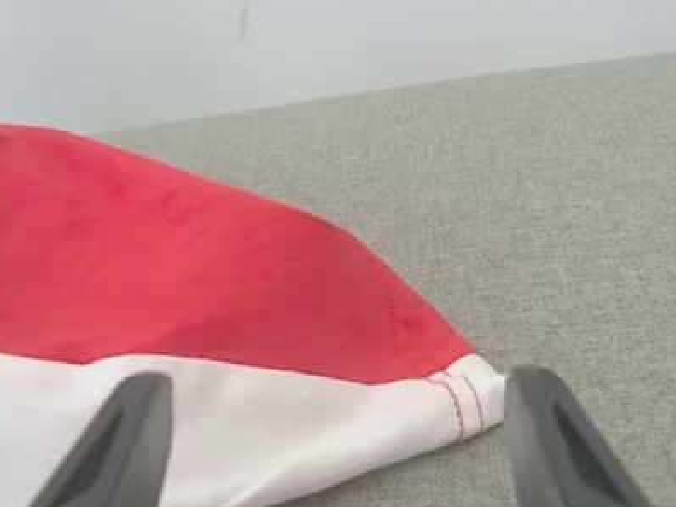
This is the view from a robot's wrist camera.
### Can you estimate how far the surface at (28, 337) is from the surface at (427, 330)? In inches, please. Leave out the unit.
3.6

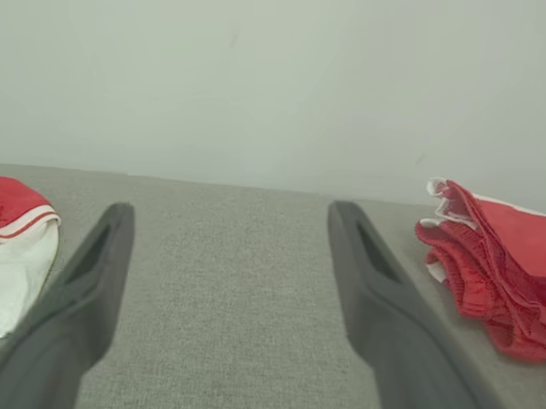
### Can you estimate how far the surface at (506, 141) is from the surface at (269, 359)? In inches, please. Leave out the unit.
21.2

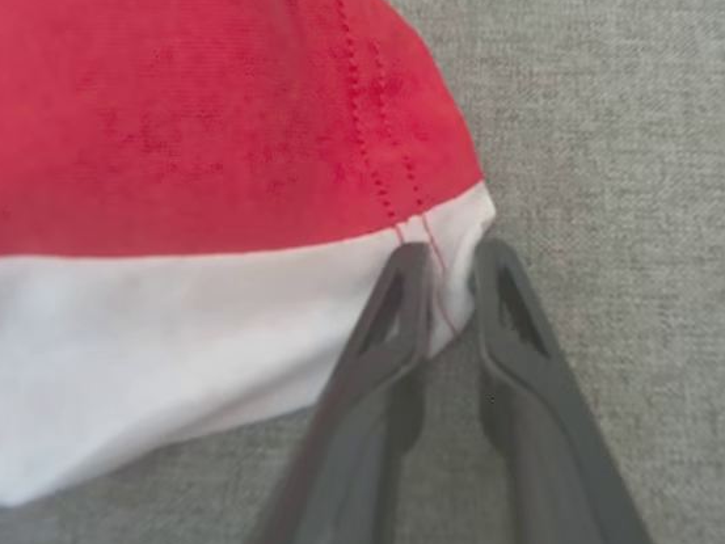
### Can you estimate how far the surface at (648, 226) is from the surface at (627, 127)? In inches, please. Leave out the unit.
0.8

